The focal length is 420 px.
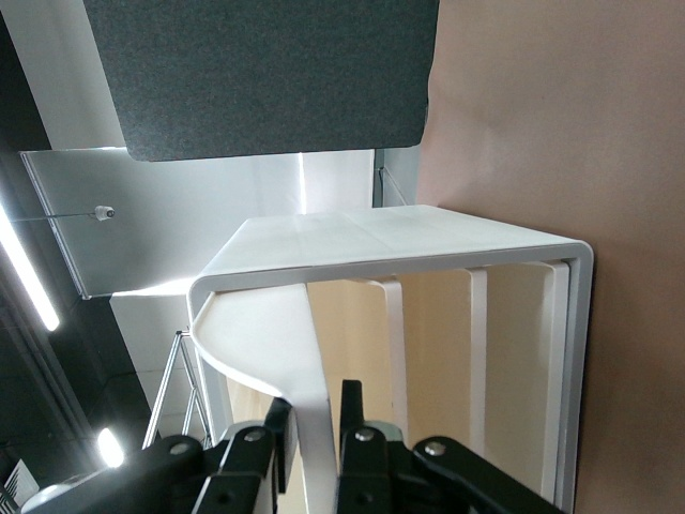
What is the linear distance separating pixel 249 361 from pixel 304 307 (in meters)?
0.068

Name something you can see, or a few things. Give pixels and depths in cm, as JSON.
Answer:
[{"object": "drawer", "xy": [396, 242], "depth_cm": 34.7}]

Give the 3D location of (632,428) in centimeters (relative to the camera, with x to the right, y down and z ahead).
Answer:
(19.9, 11.6, 28.6)

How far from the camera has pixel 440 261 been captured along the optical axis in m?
0.293

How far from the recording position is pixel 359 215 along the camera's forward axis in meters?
0.551

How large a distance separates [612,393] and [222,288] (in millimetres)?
291

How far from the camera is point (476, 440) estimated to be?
343 mm

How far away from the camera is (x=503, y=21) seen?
41.3 centimetres

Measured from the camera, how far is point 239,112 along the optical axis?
2.537 m

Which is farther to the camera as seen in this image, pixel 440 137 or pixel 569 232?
pixel 440 137

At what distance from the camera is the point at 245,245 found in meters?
0.389

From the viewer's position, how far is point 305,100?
2558 mm

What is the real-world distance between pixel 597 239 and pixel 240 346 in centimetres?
26.7

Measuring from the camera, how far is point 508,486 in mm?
96

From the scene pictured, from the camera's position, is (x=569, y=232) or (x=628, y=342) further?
(x=569, y=232)

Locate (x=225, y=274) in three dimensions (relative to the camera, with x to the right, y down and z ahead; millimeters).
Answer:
(-81, 9, 278)

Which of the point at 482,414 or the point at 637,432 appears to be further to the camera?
the point at 482,414

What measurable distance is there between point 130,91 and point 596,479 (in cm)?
277.9
